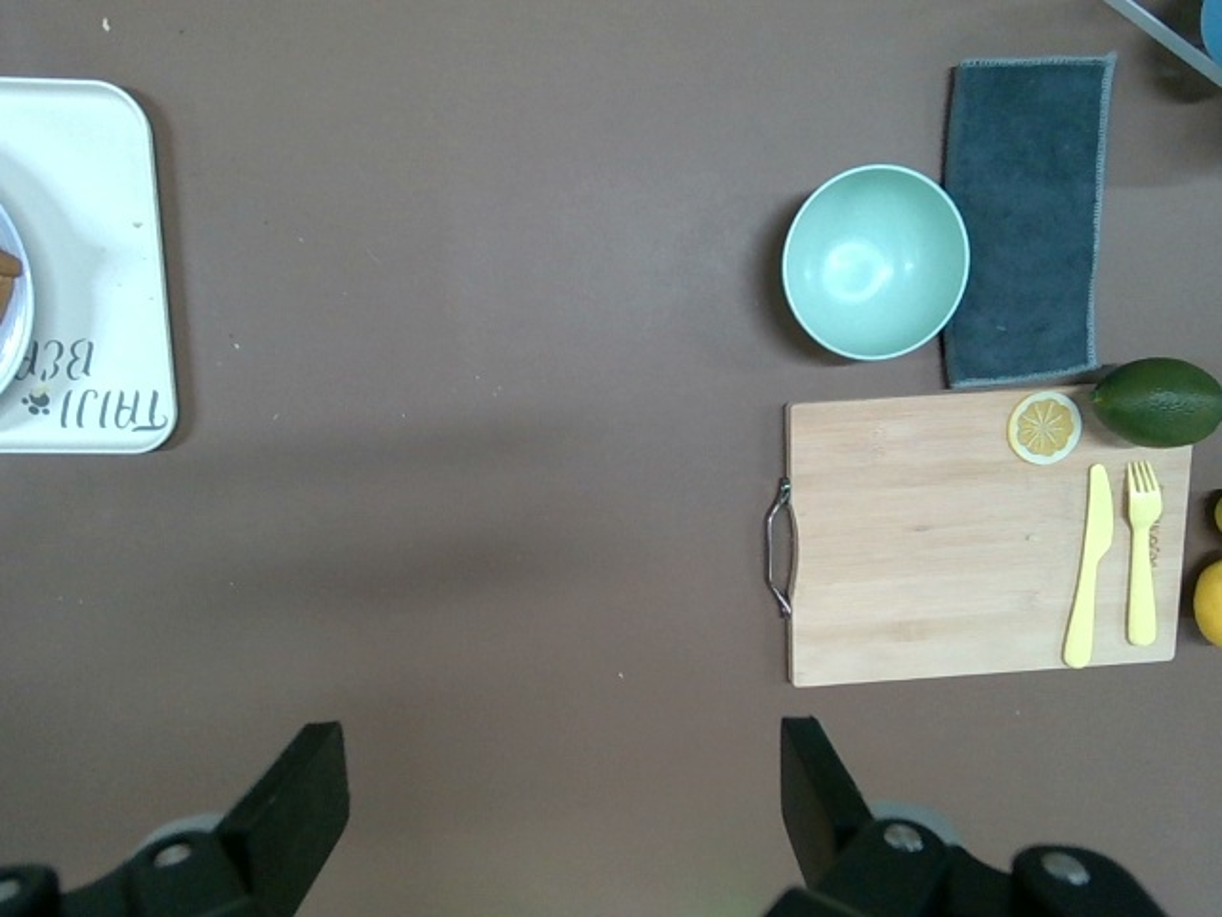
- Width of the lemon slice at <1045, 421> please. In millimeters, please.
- 58 mm.
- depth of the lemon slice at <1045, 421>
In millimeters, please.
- 574 mm.
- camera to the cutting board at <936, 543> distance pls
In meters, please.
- 0.591 m.
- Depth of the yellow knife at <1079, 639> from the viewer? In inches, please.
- 23.9 in.
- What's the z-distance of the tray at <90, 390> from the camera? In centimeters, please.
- 55.8 cm.
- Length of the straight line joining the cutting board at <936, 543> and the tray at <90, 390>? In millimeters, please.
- 670 mm.
